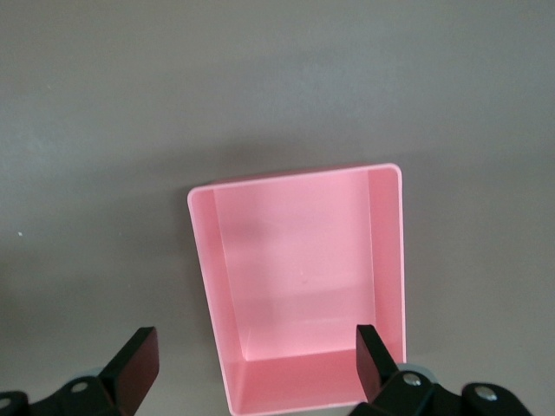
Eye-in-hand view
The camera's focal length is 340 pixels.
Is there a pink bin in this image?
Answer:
Yes.
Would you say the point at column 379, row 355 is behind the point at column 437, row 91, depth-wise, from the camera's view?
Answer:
No.
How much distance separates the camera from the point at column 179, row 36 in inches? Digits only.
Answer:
16.5
